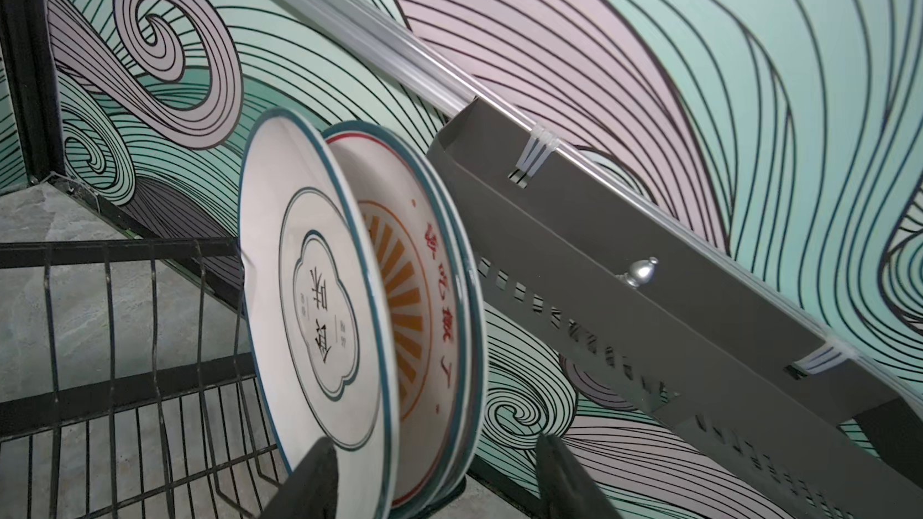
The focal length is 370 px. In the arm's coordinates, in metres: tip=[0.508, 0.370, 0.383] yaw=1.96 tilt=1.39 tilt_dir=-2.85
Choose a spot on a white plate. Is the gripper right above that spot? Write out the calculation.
White plate: pixel (319, 319)
Where the gripper would land: below the picture
Error right in the picture ≈ -0.028 m
Error up in the picture ≈ 0.087 m
Picture right, in the arm's axes = (cos(yaw), sin(yaw)) = (cos(1.96), sin(1.96)) = (-0.379, 0.925)
Picture up, in the arm's axes = (-sin(yaw), cos(yaw)) = (-0.925, -0.379)
Move = error right * picture right + error up * picture up = -0.028 * (-0.379, 0.925) + 0.087 * (-0.925, -0.379) = (-0.070, -0.059) m
Goal = tip + move = (0.508, 0.370) + (-0.070, -0.059) = (0.438, 0.311) m
Distance to move = sqrt((-0.070)^2 + (-0.059)^2) = 0.092 m
Lined up (within 0.02 m)? 0.092 >= 0.02, so no
